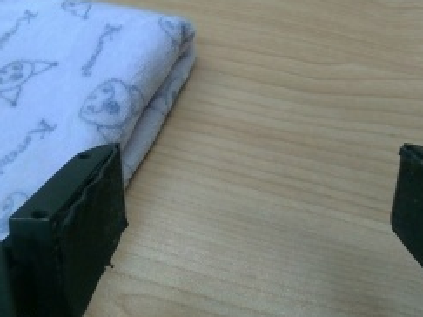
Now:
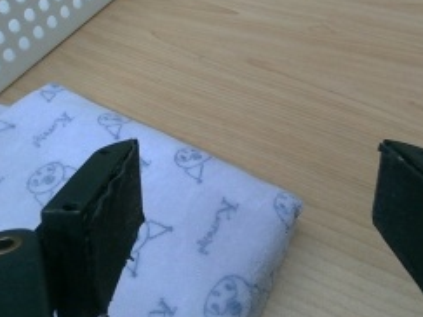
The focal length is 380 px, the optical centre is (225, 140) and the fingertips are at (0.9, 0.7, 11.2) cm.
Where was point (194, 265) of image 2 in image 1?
[77, 87]
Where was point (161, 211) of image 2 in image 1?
[46, 51]
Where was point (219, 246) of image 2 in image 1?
[101, 63]
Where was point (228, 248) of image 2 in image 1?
[109, 61]
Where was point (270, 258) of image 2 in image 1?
[152, 65]
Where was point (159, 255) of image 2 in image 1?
[42, 87]
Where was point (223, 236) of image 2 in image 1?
[105, 53]
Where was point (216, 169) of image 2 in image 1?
[103, 7]
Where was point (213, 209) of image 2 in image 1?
[97, 35]
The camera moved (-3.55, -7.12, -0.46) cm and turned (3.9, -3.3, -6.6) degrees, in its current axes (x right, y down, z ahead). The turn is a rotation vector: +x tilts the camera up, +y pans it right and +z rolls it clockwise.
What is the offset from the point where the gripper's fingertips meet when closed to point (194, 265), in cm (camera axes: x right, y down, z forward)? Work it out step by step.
In image 1: (77, 87)
Lens distortion: small
Corrected for the turn = (77, 87) rotated by (-3.9, 3.3, 6.6) degrees = (108, 99)
Parallax in y = 99 - 265 = -166 px
Pixels from centre = 99 - 140 = -41 px
Depth = (focal length * move down - pixels from centre * move ahead) / parallax = (380 * (-7.12) - (-41) * (-0.46)) / (-166) = (-2705.6 - 18.86) / (-166) = -2724.46 / (-166) = 16.4 cm
Right of the camera = (x - centre x) * depth / focal length = (194 - 225) * 16.4 / 380 = -1.3 cm
Down from the camera = (y - centre y) * depth / focal length = (265 - 140) * 16.4 / 380 = 5.4 cm
Offset = (right, down, depth) - fingertips = (-1.3, 5.4, 16.4) - (0.9, 0.7, 11.2) = (-2.2, 4.7, 5.2) cm
If I closed now, would that point be between the fingertips? no
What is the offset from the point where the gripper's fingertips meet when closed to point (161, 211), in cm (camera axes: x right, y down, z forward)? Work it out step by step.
In image 1: (46, 51)
Lens distortion: small
Corrected for the turn = (46, 51) rotated by (-3.9, 3.3, 6.6) degrees = (84, 62)
Parallax in y = 62 - 211 = -149 px
Pixels from centre = 62 - 140 = -78 px
Depth = (focal length * move down - pixels from centre * move ahead) / parallax = (380 * (-7.12) - (-78) * (-0.46)) / (-149) = (-2705.6 - 35.88) / (-149) = -2741.48 / (-149) = 18.4 cm
Right of the camera = (x - centre x) * depth / focal length = (161 - 225) * 18.4 / 380 = -3.1 cm
Down from the camera = (y - centre y) * depth / focal length = (211 - 140) * 18.4 / 380 = 3.4 cm
Offset = (right, down, depth) - fingertips = (-3.1, 3.4, 18.4) - (0.9, 0.7, 11.2) = (-4.0, 2.7, 7.2) cm
If I closed now, would that point be between the fingertips? no
